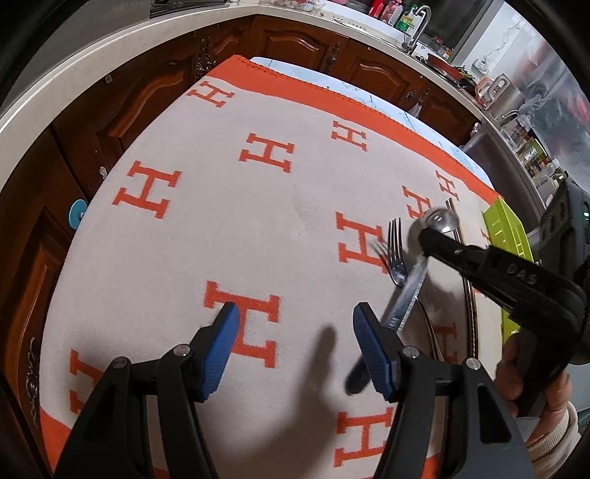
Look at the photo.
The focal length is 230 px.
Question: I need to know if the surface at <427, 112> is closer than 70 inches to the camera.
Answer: Yes.

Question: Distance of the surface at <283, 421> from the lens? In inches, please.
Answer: Around 4.2 inches.

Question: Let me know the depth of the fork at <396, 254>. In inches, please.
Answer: Around 7.2 inches.

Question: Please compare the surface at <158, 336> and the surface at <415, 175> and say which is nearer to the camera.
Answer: The surface at <158, 336>.

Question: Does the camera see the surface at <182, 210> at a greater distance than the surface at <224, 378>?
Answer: Yes.

